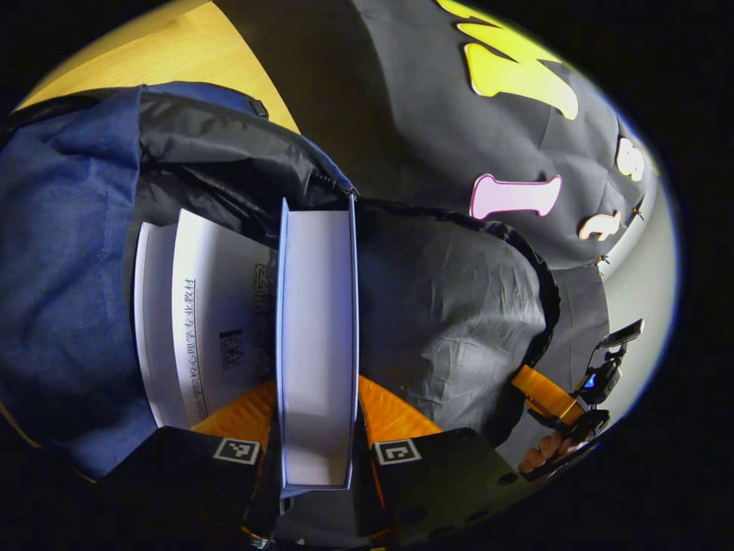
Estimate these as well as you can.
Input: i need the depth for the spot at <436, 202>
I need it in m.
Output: Approximately 0.568 m.
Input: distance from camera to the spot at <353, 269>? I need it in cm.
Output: It's 11.1 cm away.
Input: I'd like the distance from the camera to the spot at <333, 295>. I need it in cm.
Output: Approximately 11.0 cm.
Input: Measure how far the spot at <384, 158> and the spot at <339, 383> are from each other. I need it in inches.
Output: Straight line: 18.4 in.
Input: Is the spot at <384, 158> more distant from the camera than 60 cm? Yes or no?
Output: no
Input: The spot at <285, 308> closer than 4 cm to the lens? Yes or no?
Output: no
